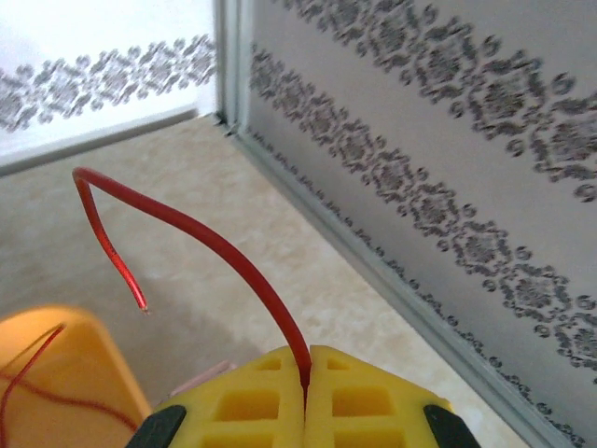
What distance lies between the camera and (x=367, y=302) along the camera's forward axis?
386mm

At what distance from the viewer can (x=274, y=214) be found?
0.45m

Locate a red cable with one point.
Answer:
(234, 253)

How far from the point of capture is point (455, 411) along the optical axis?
32.8cm

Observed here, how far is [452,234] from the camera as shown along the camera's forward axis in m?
0.38

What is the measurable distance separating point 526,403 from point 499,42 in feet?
1.17

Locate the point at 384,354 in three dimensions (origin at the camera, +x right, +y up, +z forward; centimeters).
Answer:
(8.3, -12.1, 35.2)

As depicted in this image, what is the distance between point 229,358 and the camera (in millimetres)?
328

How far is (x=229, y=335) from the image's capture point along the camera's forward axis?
1.122ft

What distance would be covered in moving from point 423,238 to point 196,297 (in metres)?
0.25

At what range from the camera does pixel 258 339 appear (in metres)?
0.34

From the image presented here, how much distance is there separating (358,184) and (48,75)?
1.239 ft

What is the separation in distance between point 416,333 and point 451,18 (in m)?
0.29

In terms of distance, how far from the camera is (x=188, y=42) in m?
0.49

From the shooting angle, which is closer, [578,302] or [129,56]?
[578,302]

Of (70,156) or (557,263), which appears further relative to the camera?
(70,156)

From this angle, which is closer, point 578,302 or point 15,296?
point 578,302

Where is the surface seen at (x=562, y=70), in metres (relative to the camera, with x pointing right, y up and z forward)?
(0.180, 0.107, 0.248)
